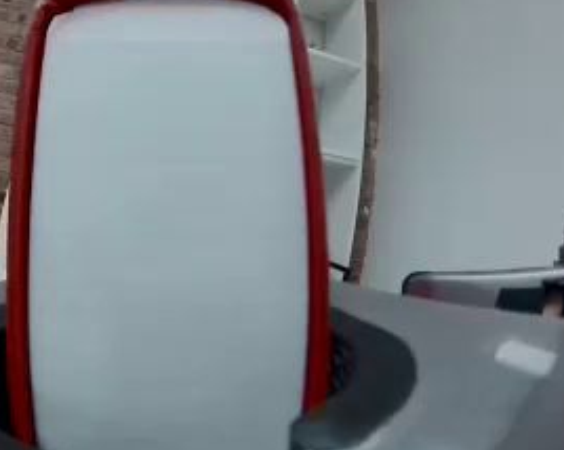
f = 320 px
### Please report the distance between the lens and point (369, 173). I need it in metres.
1.529 m

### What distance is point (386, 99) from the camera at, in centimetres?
147.4 cm

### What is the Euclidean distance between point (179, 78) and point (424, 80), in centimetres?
148.3 cm

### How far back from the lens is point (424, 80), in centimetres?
128.8 cm

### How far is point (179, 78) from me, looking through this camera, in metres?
0.059 m

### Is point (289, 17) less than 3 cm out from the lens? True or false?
false

